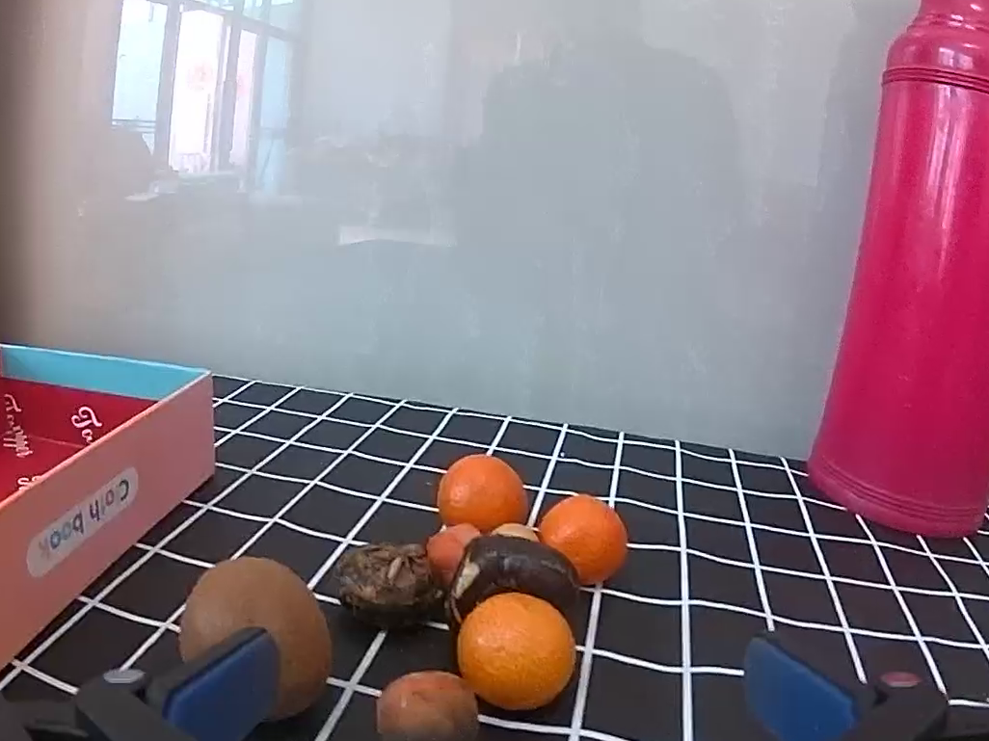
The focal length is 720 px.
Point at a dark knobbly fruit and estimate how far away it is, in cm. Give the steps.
Pixel: (388, 587)
Opposite edges: (389, 542), (389, 629)
Size in the image = 629 − 542 = 87 px
Physical size ≈ 3.4 cm
Depth = focal length × physical size ÷ size in the image = 720 × 3.4 ÷ 87 = 28.1 cm
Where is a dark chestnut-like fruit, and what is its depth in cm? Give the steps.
Pixel: (519, 572)
Opposite edges: (447, 582), (572, 566)
Size in the image = √((572 − 447)² + (582 − 566)²) = 126 px
Physical size ≈ 4.5 cm
Depth = focal length × physical size ÷ size in the image = 720 × 4.5 ÷ 126 = 25.7 cm
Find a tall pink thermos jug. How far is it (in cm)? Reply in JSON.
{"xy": [957, 245], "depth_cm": 34.9}
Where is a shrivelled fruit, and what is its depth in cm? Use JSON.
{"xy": [429, 722], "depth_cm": 19.4}
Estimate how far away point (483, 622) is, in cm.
23.1
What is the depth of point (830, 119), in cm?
43.3
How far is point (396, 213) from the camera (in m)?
0.510
